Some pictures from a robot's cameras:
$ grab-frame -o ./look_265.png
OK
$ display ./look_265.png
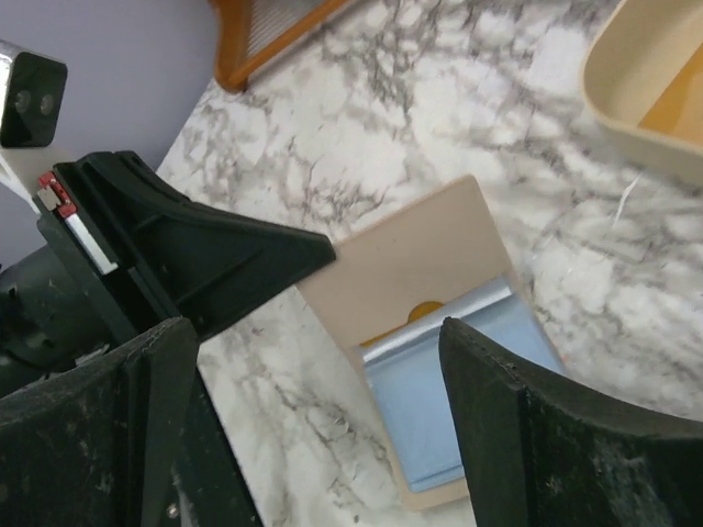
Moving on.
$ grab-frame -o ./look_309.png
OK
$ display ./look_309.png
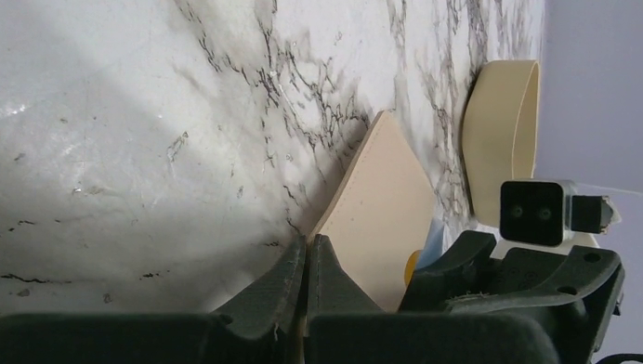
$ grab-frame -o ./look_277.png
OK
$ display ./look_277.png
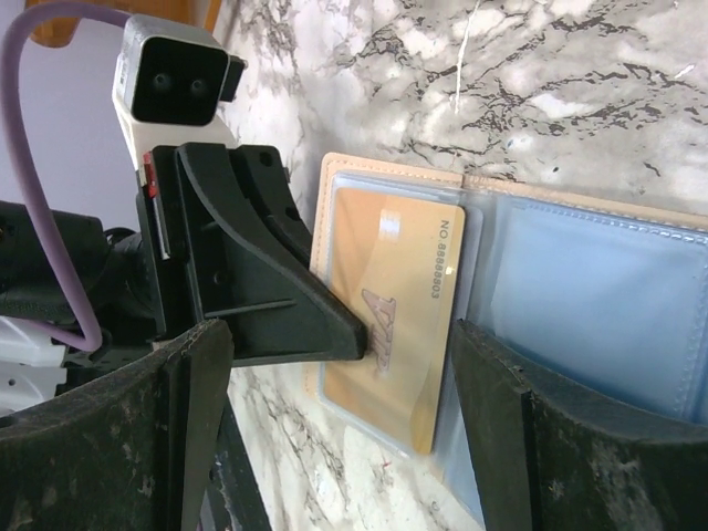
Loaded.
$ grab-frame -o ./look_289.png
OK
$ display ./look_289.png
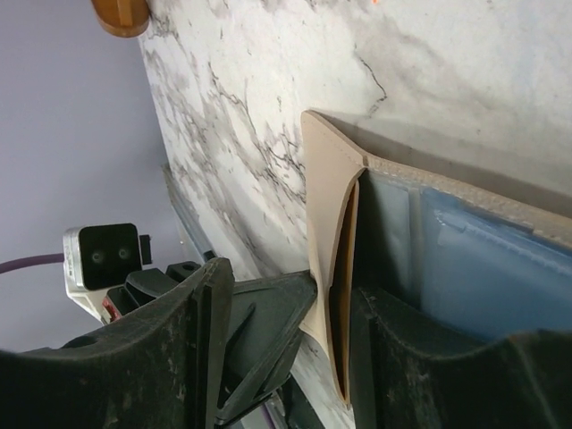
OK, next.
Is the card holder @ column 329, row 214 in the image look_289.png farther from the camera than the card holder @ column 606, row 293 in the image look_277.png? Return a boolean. True
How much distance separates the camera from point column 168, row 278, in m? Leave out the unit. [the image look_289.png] 0.237
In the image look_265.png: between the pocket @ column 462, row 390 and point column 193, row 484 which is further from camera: point column 193, row 484
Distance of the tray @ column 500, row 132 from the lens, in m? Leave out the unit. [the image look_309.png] 0.309
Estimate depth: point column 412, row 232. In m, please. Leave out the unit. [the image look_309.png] 0.221
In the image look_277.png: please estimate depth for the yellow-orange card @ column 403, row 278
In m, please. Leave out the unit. 0.160
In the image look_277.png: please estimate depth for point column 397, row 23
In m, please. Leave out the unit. 0.200
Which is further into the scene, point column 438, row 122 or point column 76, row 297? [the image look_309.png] point column 438, row 122
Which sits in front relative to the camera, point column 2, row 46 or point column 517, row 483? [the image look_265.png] point column 517, row 483
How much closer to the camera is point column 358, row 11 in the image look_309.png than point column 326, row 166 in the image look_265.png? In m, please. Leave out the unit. 0.232
